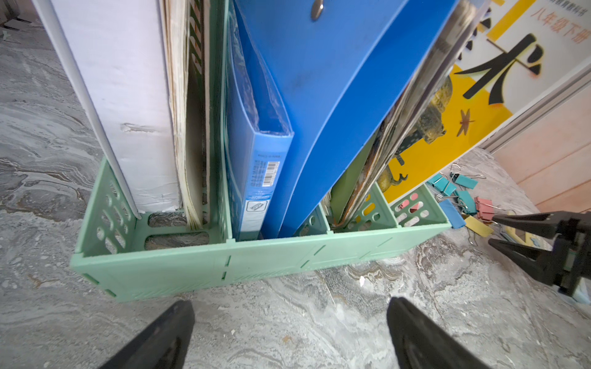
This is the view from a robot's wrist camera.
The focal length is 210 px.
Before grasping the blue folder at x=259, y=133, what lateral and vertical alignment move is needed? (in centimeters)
left 1.4, up 6.7
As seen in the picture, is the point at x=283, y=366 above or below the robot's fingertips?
below
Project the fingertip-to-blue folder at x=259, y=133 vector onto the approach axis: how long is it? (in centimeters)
3.1
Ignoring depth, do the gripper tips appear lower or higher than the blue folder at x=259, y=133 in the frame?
lower
